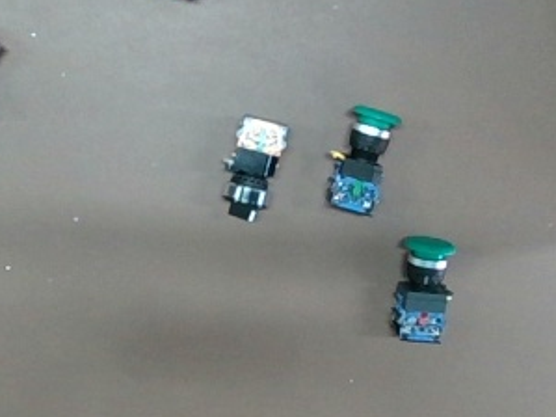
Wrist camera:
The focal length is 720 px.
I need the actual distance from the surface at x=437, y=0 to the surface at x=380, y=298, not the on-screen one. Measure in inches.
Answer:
9.2 in
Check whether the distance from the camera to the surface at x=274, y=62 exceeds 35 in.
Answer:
No
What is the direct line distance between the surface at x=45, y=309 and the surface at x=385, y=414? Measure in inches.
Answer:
11.3 in
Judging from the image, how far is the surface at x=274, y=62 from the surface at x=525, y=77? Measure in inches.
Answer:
7.6 in
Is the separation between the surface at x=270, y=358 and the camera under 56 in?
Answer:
Yes
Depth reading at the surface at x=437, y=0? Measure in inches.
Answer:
21.6 in
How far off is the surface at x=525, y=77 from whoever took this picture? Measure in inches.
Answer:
22.2 in
